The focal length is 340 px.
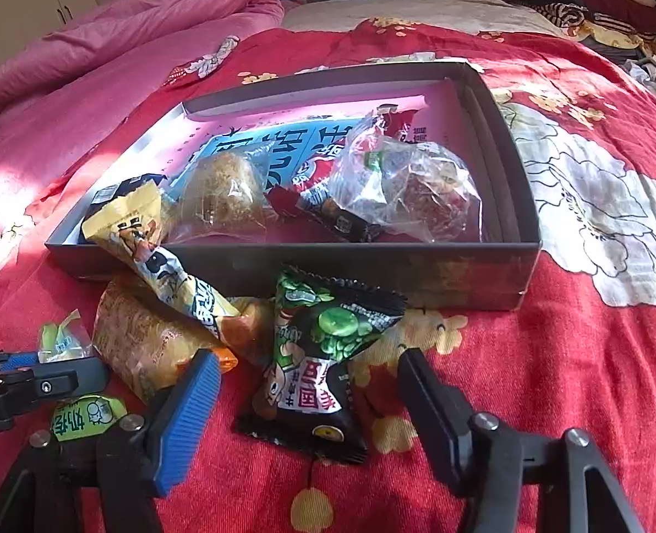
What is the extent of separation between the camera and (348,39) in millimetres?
495

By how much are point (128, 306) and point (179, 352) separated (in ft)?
0.137

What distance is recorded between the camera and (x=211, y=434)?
117 millimetres

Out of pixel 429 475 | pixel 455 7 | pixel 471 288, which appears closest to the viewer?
pixel 429 475

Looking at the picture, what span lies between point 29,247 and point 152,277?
0.262 metres

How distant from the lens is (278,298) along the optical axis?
12.5 centimetres

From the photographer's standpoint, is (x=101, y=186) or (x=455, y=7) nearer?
(x=101, y=186)

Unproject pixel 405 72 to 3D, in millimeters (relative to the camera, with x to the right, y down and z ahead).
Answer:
(70, -171, 259)

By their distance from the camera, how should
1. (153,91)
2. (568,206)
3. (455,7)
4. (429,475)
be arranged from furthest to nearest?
1. (455,7)
2. (153,91)
3. (568,206)
4. (429,475)

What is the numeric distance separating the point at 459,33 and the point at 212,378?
60.2 cm

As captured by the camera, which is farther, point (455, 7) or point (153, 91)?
point (455, 7)

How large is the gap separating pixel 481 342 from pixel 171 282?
12.4 cm

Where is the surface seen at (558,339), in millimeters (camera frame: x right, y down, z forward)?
(89, 28, 106)

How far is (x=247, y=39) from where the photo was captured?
0.541 meters

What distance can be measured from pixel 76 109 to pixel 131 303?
45.6cm

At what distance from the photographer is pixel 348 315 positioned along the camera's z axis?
114 millimetres

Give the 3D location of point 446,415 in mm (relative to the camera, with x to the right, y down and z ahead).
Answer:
(30, 37, 76)

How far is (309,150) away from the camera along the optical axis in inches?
9.07

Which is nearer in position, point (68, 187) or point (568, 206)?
point (568, 206)

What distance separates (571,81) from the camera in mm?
277

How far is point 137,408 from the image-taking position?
0.127 meters

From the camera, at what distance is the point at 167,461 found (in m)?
0.062

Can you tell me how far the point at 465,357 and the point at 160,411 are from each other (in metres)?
0.106
